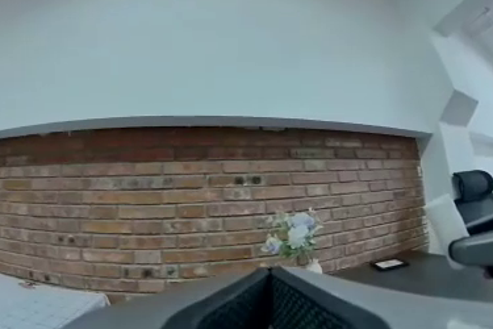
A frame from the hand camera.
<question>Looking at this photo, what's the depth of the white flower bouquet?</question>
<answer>59.4 cm</answer>
